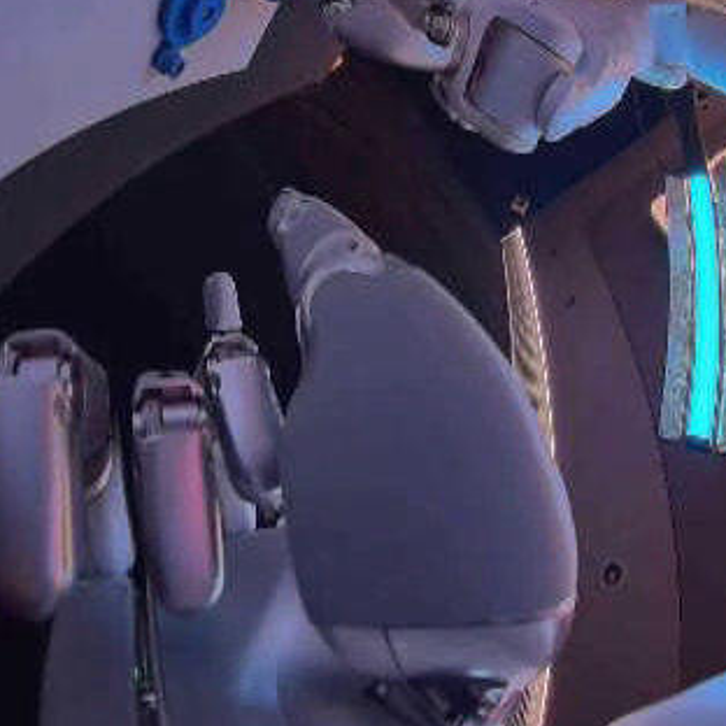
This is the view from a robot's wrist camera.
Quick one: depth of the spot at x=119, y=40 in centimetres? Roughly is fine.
11 cm
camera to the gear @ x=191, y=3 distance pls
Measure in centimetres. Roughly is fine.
13 cm
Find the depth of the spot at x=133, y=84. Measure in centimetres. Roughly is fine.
15 cm
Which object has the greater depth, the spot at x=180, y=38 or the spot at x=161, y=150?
The spot at x=161, y=150
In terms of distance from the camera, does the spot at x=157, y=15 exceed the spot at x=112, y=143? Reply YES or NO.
NO
